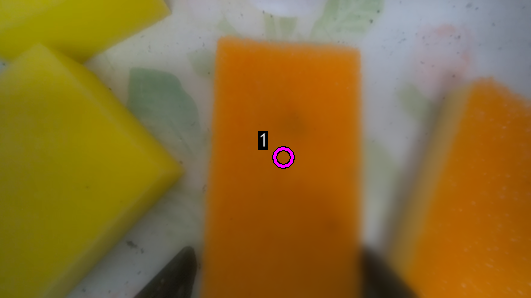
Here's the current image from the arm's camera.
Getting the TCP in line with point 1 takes 0 cm to the right and 4 cm up.
